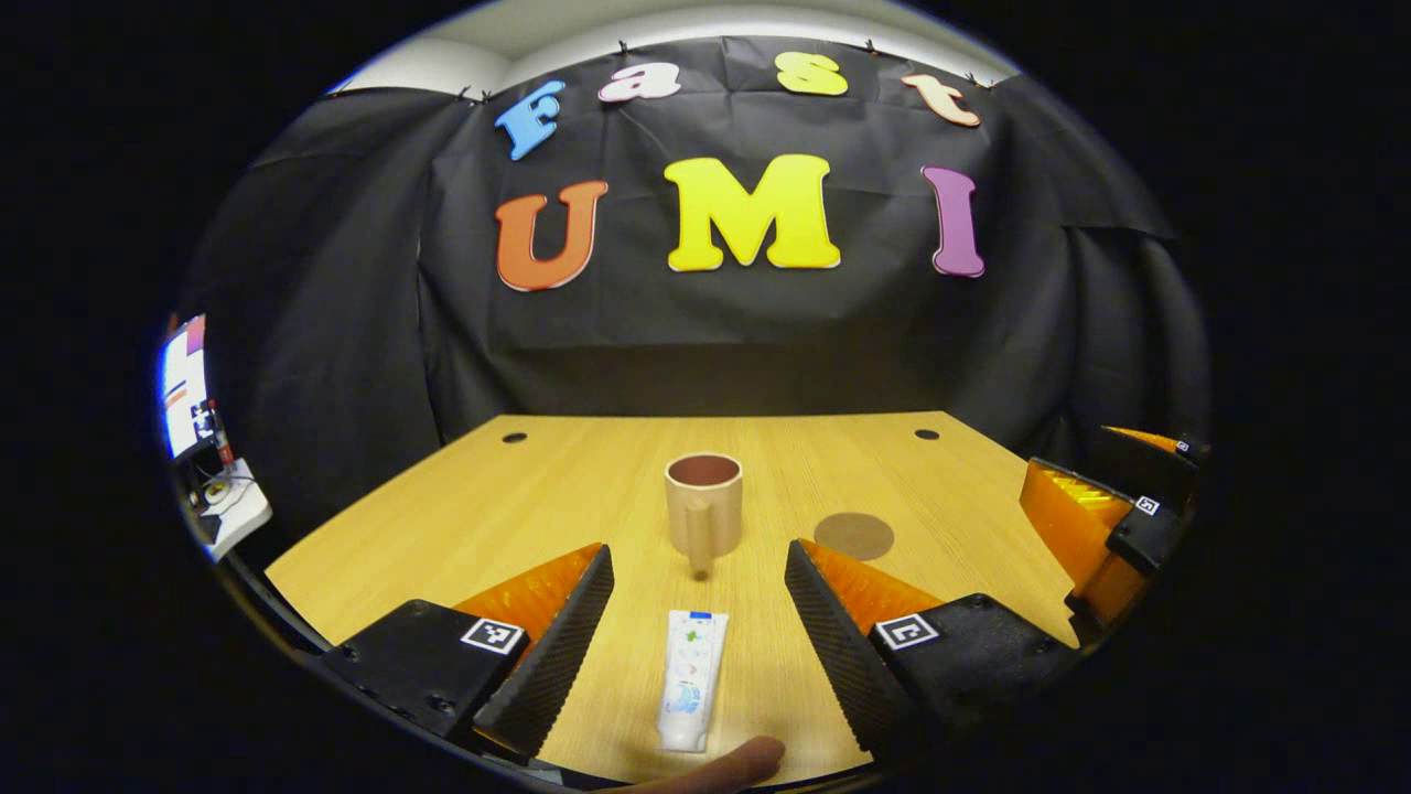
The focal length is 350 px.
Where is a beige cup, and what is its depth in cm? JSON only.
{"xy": [702, 475], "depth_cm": 32.4}
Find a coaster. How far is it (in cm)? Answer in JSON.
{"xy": [854, 533], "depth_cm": 31.3}
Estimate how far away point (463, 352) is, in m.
0.687
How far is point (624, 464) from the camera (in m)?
0.496
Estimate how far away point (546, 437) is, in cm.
60.0
